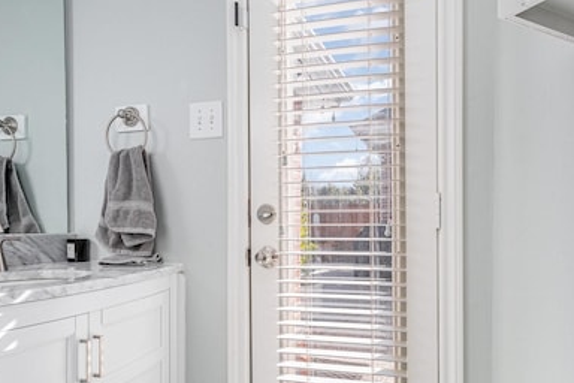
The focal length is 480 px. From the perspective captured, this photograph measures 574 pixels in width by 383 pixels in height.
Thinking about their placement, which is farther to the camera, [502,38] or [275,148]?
[275,148]

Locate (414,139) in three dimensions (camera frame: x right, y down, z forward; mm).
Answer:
(390, -153, 1457)

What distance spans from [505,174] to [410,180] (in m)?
0.27

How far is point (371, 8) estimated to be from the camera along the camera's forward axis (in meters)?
1.53

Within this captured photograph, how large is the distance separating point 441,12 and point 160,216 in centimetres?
114

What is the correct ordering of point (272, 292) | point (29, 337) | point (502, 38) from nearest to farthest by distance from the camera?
point (29, 337) → point (502, 38) → point (272, 292)

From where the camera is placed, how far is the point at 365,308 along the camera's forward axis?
146 cm

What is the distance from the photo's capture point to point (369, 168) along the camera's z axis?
150 centimetres

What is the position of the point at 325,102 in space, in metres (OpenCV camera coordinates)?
(0.12, -0.28, 1.56)

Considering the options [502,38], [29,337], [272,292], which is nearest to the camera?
[29,337]

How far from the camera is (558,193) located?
114 cm

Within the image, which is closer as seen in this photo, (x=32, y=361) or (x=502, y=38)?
(x=32, y=361)

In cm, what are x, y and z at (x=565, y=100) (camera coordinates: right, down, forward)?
(67, -21, 113)

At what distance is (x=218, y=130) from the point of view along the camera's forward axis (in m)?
1.70

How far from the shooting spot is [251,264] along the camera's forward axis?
5.36 feet

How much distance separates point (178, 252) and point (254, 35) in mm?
787

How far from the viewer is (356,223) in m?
1.50

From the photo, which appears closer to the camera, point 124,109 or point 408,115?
point 408,115

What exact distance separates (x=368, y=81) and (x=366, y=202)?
0.37 metres

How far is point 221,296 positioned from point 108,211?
1.60 ft

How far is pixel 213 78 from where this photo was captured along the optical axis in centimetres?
173

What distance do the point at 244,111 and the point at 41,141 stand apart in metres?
0.74

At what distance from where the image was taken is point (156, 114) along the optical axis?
71.0 inches
